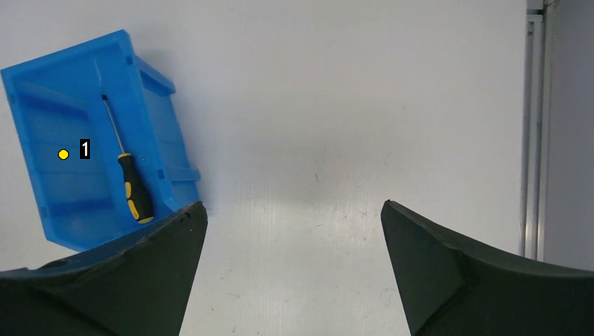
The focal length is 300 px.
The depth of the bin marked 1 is 14.9 inches.
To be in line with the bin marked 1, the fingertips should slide 11.7 inches to the left.
